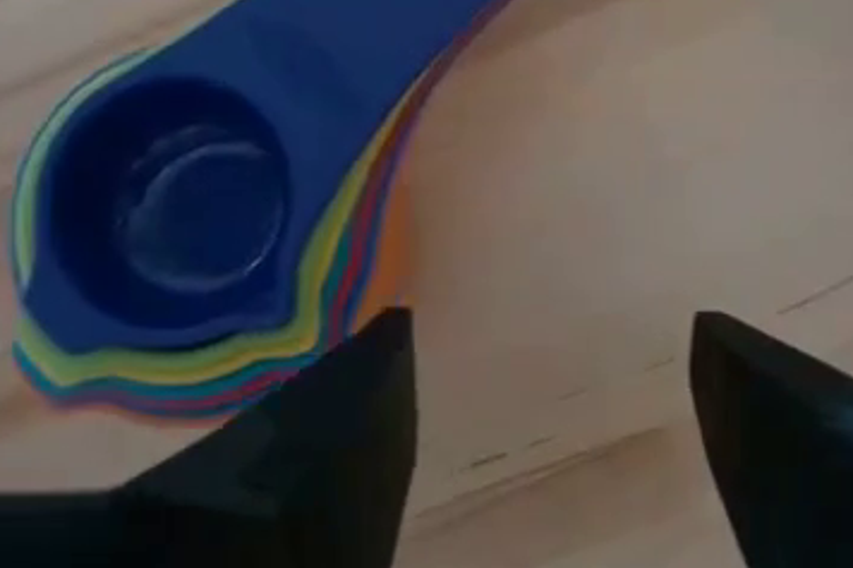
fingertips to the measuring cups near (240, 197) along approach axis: 0.05 m
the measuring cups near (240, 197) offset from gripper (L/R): 0.06 m left
